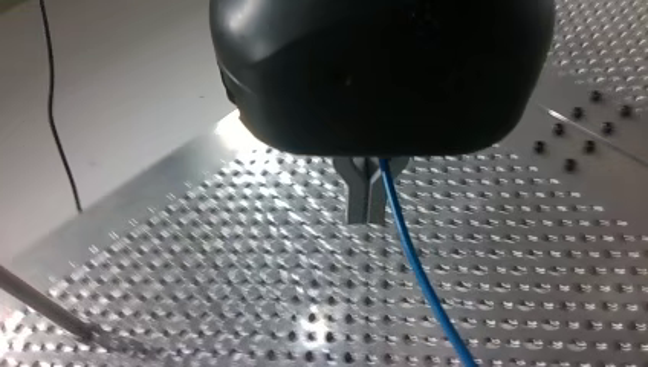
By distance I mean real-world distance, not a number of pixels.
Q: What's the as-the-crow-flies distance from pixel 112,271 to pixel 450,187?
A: 30.0 cm
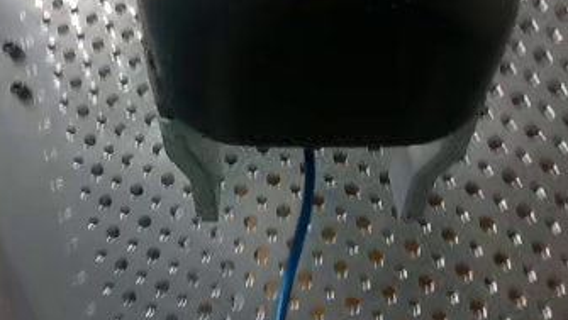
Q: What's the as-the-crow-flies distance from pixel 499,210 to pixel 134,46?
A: 23.3 cm
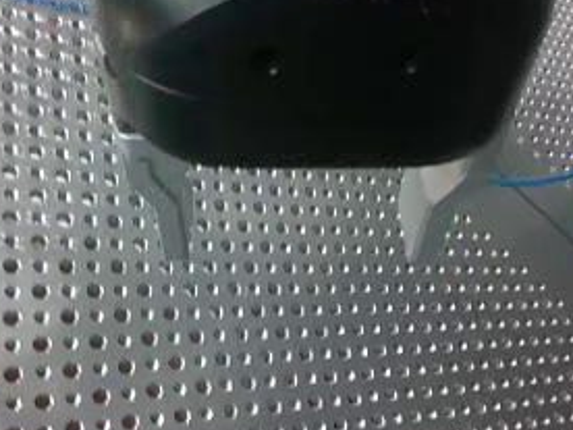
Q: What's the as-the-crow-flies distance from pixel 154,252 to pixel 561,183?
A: 39.3 cm
